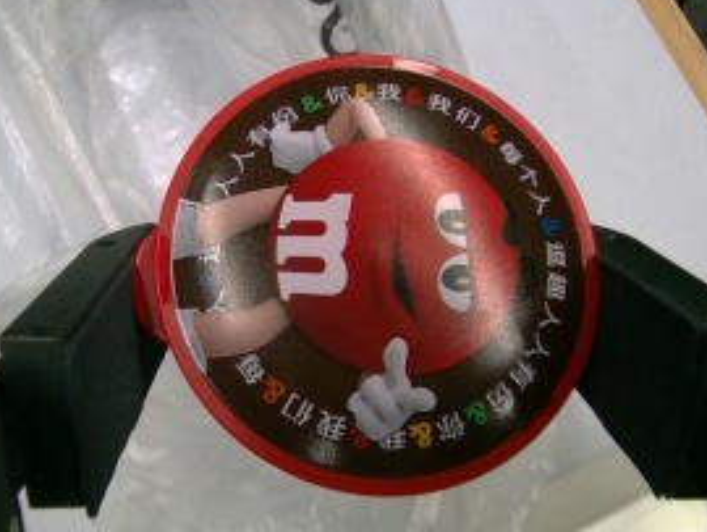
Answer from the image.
Q: How wide is the round tin seen at (378, 279) from the gripper's point of view (cm)? Leave out the unit.
A: 6.2
